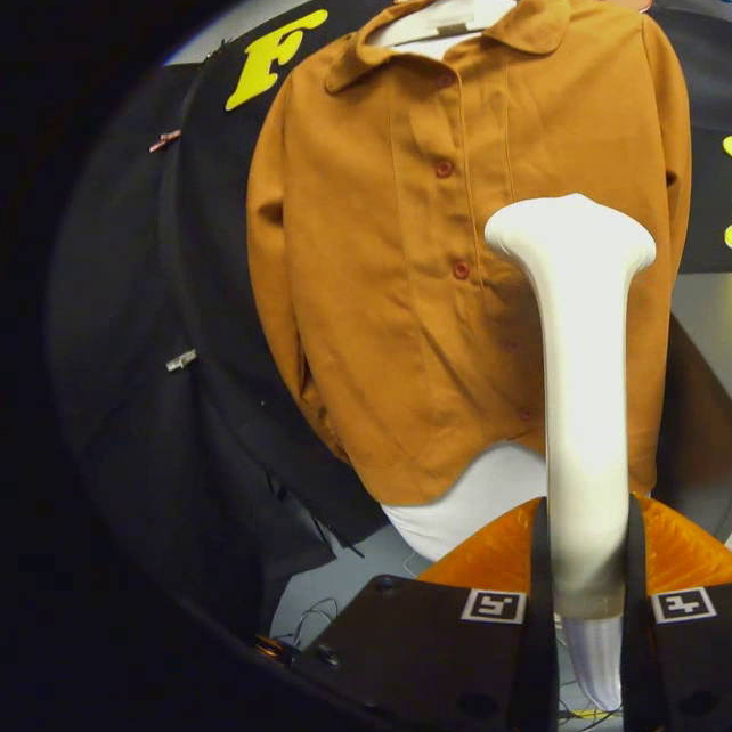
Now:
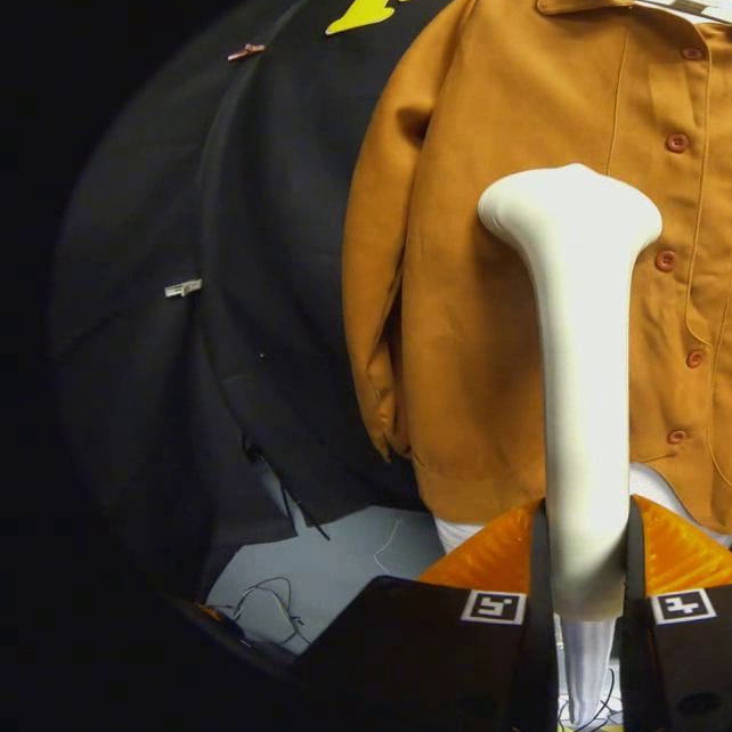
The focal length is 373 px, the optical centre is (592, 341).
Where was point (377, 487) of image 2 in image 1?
hidden
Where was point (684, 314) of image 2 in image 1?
[485, 309]
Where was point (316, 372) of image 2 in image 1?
hidden
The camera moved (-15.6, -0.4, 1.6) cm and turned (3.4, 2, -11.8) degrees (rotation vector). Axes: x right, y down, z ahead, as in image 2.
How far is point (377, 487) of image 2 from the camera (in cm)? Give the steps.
Same point in image 1: hidden, so can't triangulate
Depth by eye ≈ 86.5 cm
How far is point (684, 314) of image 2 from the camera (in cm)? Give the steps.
Same point in image 1: (485, 309)
Lens distortion: small
With the camera's turn undone = (485, 309) rotated by (-3.4, -2, 11.8) degrees = (478, 308)
Shift in x = 478 - 684 = -206 px
Pixels from centre = 478 - 592 = -114 px
Depth = (focal length × move right - pixels from centre × move ahead) / shift = (373 × (-15.6) - (-114) × 1.6) / (-206) = (-5818.8 - (-182.4)) / (-206) = -5636.4 / (-206) = 27.4 cm
